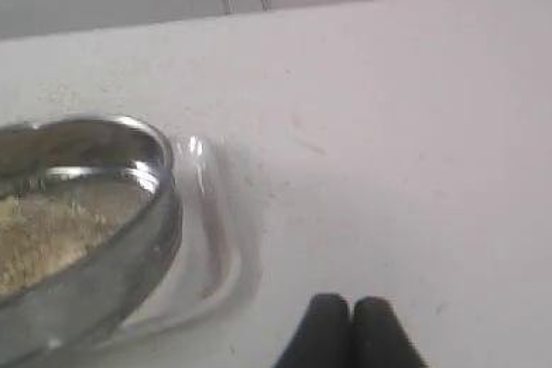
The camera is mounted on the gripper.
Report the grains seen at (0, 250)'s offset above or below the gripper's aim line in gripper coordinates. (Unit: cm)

11.5 down

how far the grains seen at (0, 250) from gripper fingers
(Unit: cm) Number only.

34.7

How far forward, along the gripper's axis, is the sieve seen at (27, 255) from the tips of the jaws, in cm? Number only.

26.0

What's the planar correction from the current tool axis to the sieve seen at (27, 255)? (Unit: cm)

18.1 to the left / 11.8 down

